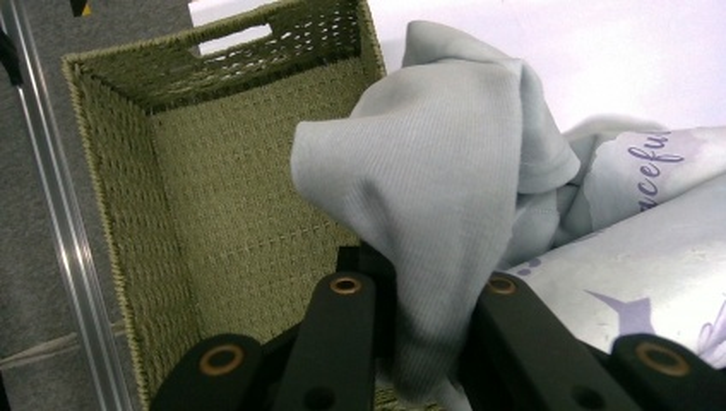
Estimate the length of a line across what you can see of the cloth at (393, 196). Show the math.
Physical span ≈ 4.9 cm
Opposite edges: (294, 152), (504, 247)
Span in pixels = √((504 − 294)² + (247 − 152)²) = 230 px
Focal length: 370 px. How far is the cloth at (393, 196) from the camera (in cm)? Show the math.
Depth = focal length × physical span / span in pixels = 370 × 4.9 / 230 = 7.9 cm
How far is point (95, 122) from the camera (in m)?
0.319
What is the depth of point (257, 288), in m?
0.406
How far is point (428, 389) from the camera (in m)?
0.081
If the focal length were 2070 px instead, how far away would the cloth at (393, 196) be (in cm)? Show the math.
Depth = focal length × physical span / span in pixels = 2070 × 4.9 / 230 = 44.1 cm
